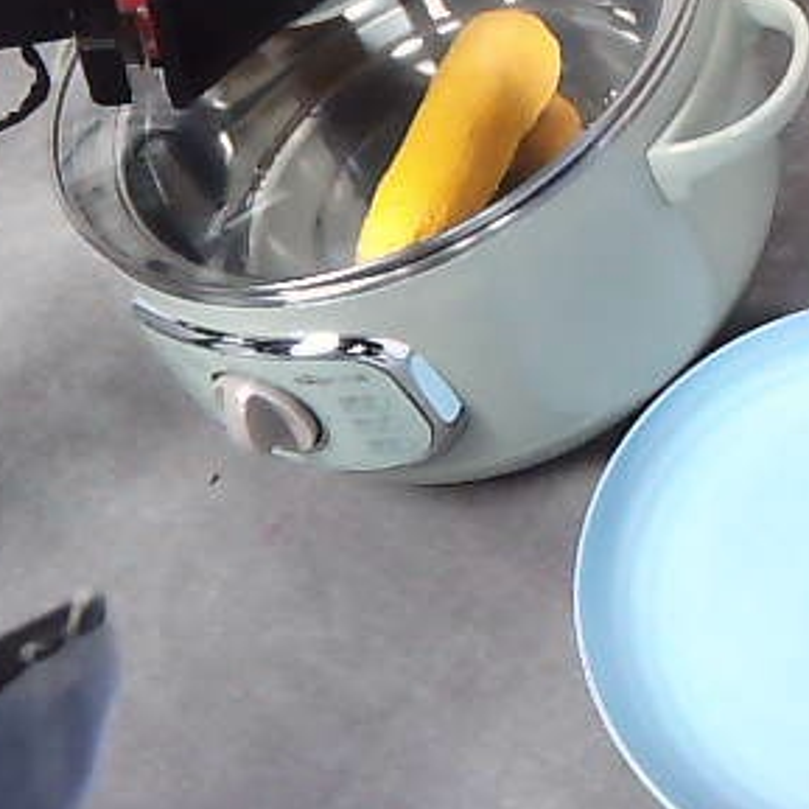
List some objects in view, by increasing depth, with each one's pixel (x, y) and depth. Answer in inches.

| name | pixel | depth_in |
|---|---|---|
| yellow vegetable | [499, 74] | 18.9 |
| yellow vegetable | [561, 124] | 20.0 |

